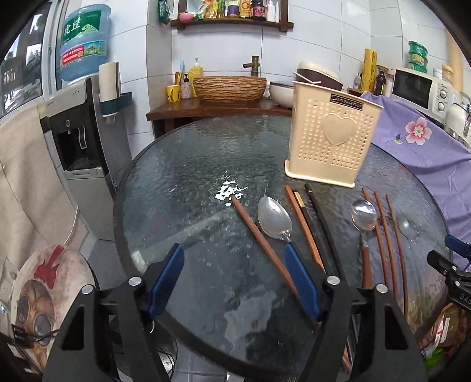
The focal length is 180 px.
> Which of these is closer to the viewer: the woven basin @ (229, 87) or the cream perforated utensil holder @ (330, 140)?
The cream perforated utensil holder.
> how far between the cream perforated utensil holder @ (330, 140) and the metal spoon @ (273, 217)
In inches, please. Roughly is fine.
Around 6 inches.
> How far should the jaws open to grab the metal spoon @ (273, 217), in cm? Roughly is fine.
Around 4 centimetres.
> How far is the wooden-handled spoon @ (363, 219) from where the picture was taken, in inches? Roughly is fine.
Around 8 inches.
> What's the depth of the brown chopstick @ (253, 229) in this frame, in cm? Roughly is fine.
Around 20 centimetres.
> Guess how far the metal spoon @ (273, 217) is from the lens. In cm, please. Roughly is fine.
Around 20 centimetres.
